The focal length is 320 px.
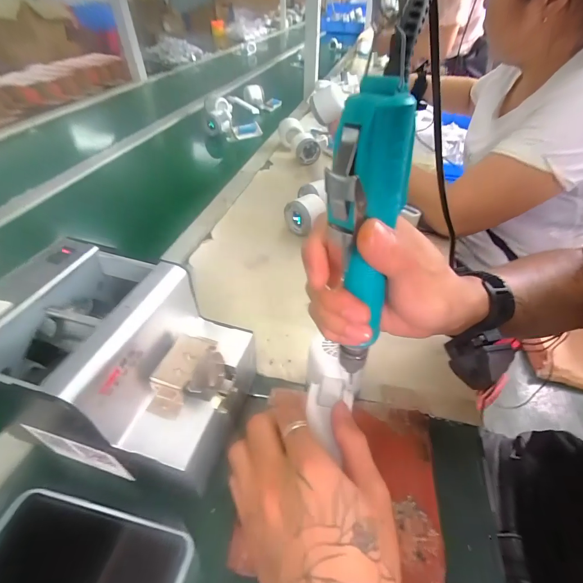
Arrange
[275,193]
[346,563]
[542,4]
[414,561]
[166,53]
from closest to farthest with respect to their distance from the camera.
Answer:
[346,563], [414,561], [542,4], [275,193], [166,53]

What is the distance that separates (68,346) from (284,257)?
0.303 m

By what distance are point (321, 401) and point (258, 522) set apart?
0.332ft

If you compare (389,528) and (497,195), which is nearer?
(389,528)

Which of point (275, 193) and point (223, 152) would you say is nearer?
point (275, 193)

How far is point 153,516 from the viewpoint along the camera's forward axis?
0.894 feet

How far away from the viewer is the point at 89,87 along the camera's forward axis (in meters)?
1.136

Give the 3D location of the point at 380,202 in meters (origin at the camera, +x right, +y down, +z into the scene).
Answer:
(0.047, -0.046, 0.164)

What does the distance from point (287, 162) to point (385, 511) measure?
2.445 ft

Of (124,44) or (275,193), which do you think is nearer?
(275,193)

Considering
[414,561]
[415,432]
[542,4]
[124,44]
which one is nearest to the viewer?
[414,561]

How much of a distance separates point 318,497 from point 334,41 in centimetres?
288.0

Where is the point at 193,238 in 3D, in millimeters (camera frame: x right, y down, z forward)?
(-160, -88, 537)

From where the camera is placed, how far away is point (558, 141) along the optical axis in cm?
42.0

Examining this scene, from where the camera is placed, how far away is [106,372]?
216 mm

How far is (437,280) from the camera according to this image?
0.199m

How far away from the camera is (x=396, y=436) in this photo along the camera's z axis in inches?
11.08

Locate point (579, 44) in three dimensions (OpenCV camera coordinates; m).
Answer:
(0.417, -0.357, 0.432)

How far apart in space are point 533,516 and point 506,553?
58 mm

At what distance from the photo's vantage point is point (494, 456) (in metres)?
0.446

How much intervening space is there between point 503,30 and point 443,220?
31.4 cm

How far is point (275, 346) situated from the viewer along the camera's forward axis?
0.395 metres

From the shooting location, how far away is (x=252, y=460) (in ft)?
0.740
